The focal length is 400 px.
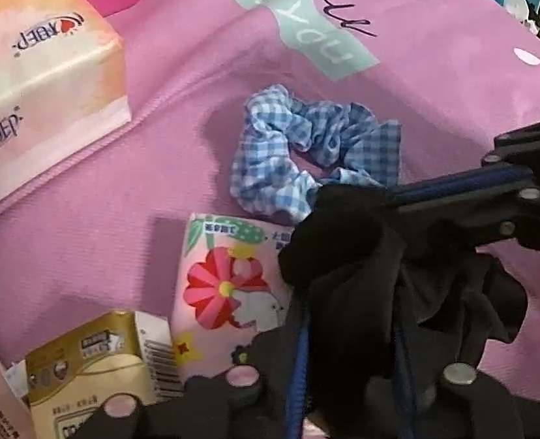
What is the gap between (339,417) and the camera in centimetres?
9.7

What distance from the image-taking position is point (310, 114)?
183 millimetres

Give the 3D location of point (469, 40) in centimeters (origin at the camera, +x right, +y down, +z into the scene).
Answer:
(16.4, -15.3, 28.6)

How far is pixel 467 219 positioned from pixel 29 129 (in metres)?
0.156

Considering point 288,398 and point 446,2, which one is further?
point 446,2

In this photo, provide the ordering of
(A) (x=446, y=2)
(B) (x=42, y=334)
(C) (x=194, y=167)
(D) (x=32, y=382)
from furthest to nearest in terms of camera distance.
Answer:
1. (A) (x=446, y=2)
2. (C) (x=194, y=167)
3. (B) (x=42, y=334)
4. (D) (x=32, y=382)

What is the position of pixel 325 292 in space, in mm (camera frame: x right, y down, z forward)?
(14, 19, 106)

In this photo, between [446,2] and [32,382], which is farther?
[446,2]

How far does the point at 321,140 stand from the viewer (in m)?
0.182

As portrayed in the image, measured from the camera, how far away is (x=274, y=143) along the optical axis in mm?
162

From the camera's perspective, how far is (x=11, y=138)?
0.125 meters

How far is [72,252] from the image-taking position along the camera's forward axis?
145 millimetres

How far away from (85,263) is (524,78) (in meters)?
0.349

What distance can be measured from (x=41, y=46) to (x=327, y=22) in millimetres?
192

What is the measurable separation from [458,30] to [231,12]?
0.200m

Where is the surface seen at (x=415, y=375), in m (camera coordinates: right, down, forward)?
(0.028, 0.033, 0.074)

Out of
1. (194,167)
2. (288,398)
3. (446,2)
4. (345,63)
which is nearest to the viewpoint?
(288,398)

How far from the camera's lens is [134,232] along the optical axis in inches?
6.09

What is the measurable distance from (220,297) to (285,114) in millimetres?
88

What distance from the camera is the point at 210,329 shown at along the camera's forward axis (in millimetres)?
119

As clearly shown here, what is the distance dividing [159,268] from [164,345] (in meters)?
0.046

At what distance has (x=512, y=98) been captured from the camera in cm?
26.0

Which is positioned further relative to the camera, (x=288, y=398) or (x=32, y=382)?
(x=32, y=382)
